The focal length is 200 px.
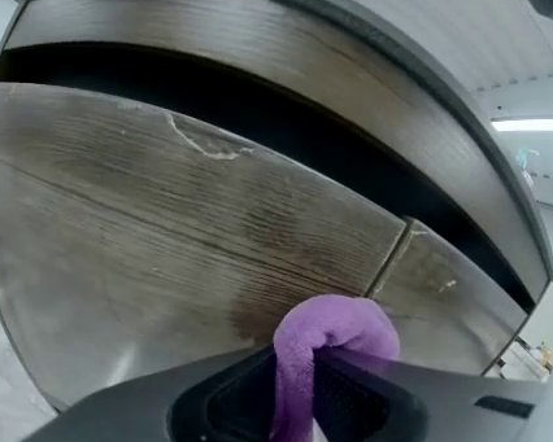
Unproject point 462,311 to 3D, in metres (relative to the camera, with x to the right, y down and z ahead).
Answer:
(0.185, 0.083, 0.134)

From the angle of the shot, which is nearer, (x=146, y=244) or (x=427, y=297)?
(x=146, y=244)

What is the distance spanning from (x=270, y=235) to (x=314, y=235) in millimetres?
25

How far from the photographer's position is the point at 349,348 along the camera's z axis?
3.21 inches

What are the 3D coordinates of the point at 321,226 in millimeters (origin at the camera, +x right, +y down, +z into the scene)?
(25, 3, 108)

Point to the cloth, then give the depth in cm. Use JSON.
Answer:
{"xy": [295, 366], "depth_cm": 7.8}

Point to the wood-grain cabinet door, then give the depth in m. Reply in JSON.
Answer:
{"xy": [179, 232], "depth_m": 0.103}

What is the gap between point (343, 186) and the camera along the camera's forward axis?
0.341ft

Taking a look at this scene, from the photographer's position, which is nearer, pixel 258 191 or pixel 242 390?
pixel 242 390

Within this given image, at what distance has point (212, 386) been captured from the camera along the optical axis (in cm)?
5.1

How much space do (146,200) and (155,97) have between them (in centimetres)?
5.5

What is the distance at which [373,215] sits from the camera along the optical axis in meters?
0.11

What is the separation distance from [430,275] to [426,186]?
0.230 feet

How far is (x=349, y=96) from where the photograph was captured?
90mm

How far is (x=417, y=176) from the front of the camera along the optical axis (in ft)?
0.33

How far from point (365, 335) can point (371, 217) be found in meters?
0.07

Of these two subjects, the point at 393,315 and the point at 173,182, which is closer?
the point at 173,182

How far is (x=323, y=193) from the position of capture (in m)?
0.10

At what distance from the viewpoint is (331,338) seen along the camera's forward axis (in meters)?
0.08
